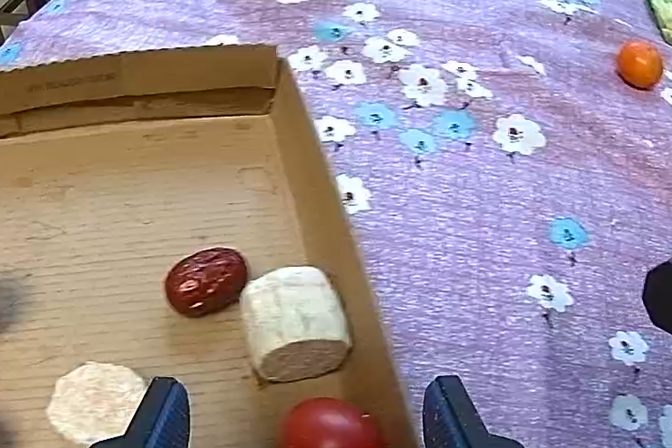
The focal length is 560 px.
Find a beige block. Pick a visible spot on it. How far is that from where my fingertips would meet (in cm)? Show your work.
Where the fingertips would meet: at (303, 390), depth ≈ 13.1 cm
Beige block: at (295, 322), depth ≈ 17.5 cm
Ahead = object depth − fingertip depth = 17.5 − 13.1 = 4.4 cm
Right of the fingertips ≈ -0.3 cm
Down from the fingertips ≈ -1.0 cm
Straight-line distance = √(ahead² + right² + down²) = √(4.4² + (-0.3)² + (-1.0)²) = 4.5 cm
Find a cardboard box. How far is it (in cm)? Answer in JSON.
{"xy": [313, 164], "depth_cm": 22.3}
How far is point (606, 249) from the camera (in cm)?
24.0
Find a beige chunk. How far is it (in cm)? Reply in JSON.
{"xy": [90, 404], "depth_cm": 15.6}
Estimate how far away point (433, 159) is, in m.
0.265
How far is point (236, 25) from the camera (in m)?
0.316
